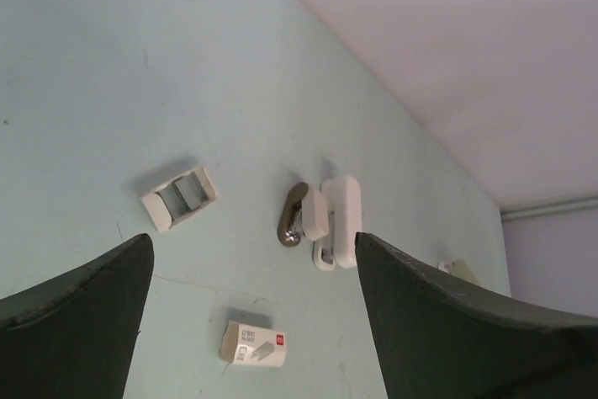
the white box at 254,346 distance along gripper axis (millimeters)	10
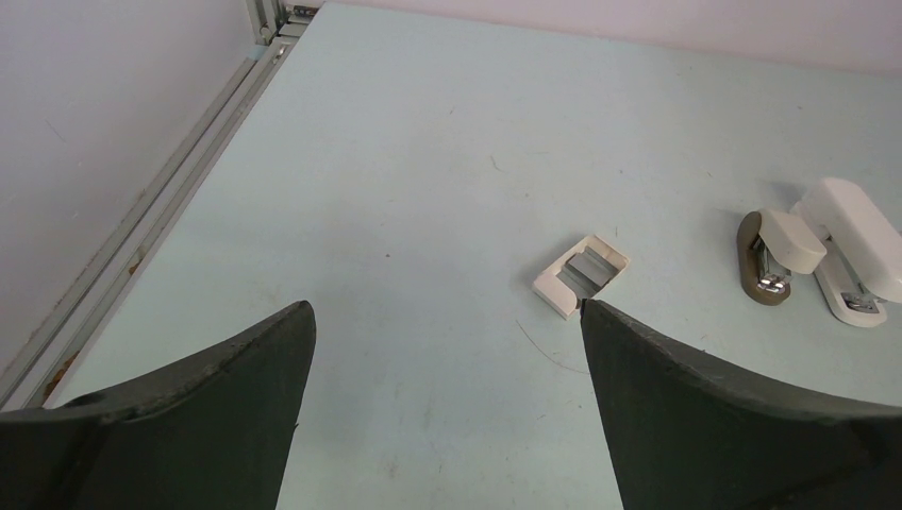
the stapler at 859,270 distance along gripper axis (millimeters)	87
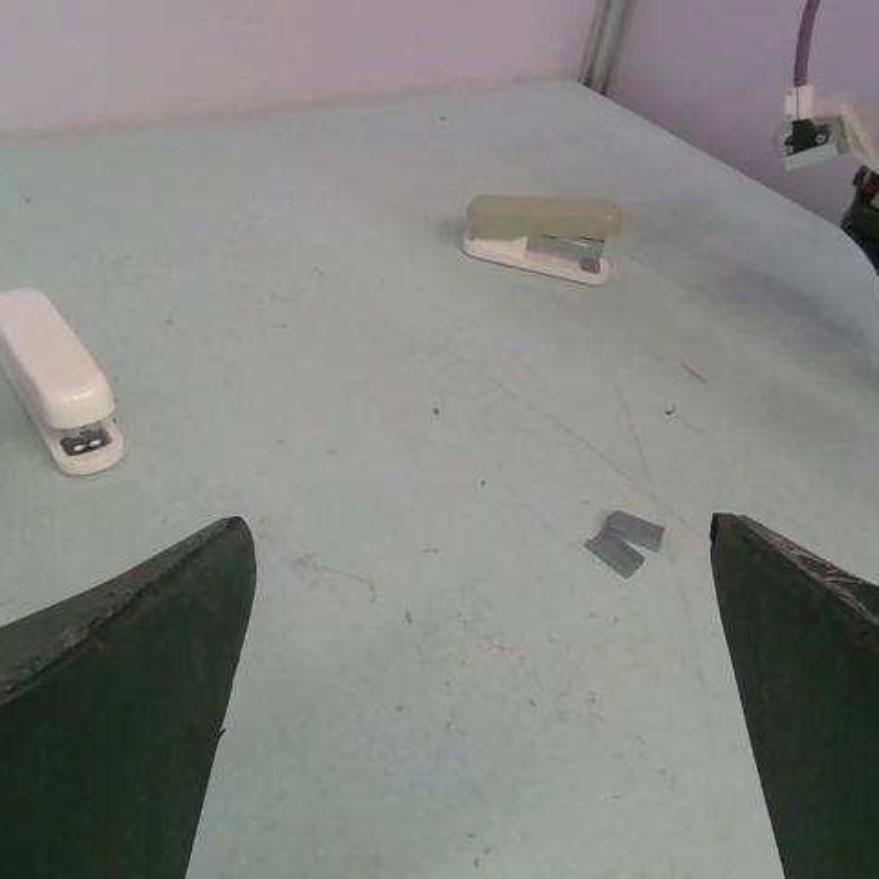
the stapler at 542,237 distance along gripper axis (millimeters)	379
